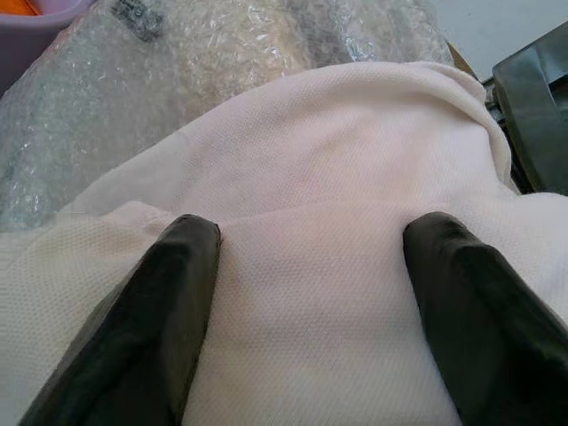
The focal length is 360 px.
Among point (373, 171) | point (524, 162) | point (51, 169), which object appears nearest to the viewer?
point (373, 171)

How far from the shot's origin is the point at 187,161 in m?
0.123

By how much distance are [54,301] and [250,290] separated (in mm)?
43

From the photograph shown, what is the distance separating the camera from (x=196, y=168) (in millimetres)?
121

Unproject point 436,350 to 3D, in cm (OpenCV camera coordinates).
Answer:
(3.2, 3.1, 7.7)

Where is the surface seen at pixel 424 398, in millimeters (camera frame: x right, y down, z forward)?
(30, 41, 76)

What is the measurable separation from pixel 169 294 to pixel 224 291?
0.027 m

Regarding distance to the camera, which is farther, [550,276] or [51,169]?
[51,169]

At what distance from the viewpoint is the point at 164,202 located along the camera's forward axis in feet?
0.407

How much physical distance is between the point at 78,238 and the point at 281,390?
0.202ft

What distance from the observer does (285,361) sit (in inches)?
3.17

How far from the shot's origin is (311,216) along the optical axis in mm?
96

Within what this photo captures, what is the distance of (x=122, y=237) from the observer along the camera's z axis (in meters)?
0.099

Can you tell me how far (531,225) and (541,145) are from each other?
1.241 ft

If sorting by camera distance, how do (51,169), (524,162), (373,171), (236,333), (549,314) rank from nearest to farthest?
(549,314), (236,333), (373,171), (51,169), (524,162)

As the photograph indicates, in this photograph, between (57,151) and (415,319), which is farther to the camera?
(57,151)

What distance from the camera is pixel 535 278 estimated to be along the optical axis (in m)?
0.090

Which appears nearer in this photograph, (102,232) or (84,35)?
(102,232)

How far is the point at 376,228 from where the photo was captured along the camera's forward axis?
3.72 inches

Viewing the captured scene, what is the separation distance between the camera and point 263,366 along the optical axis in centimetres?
8.1

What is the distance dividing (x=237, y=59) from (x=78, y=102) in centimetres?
8.5

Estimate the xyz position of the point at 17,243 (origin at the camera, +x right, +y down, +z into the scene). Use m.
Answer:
(-0.066, 0.009, 0.088)
